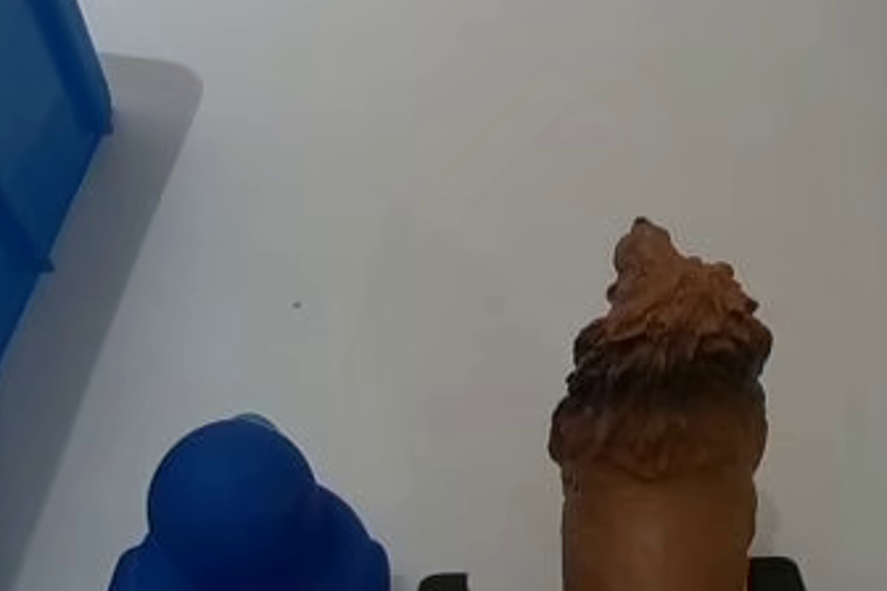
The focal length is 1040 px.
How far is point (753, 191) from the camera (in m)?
0.271
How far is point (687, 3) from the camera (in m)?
0.321
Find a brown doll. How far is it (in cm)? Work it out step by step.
Position in the image: (658, 476)
Edges: (564, 510), (752, 533)
Span in pixels = √((752 − 564)² + (533 − 510)²) = 189 px
Actual span ≈ 3.1 cm
Distance from the camera = focal length × actual span / span in pixels = 1040 × 3.1 / 189 = 17.1 cm
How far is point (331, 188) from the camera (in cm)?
26.3
